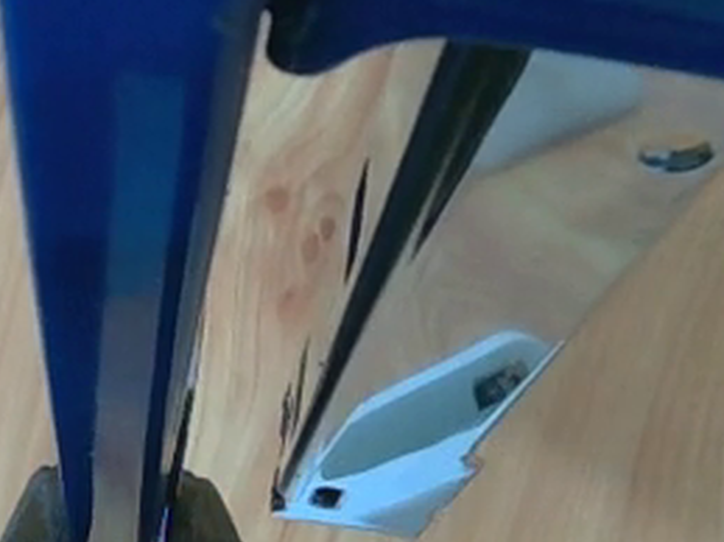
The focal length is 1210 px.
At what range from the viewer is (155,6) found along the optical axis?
0.05 meters

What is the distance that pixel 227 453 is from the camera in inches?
9.47

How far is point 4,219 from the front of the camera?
258 mm

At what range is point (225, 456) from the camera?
24.1cm

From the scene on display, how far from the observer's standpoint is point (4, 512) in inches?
11.02

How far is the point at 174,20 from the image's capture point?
54mm

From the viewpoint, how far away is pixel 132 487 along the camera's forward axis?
9.4 centimetres

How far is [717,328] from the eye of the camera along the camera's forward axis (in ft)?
0.62

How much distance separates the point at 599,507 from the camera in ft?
0.67
